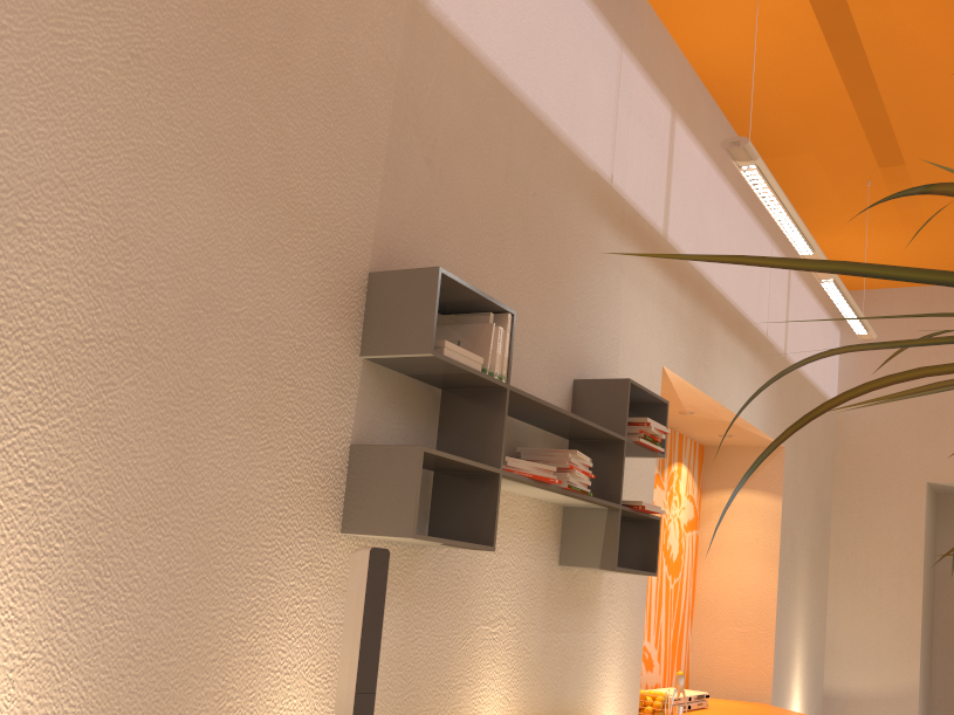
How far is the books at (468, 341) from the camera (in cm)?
332.4
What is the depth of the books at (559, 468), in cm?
390.0
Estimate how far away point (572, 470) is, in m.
3.90
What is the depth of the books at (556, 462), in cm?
389.2
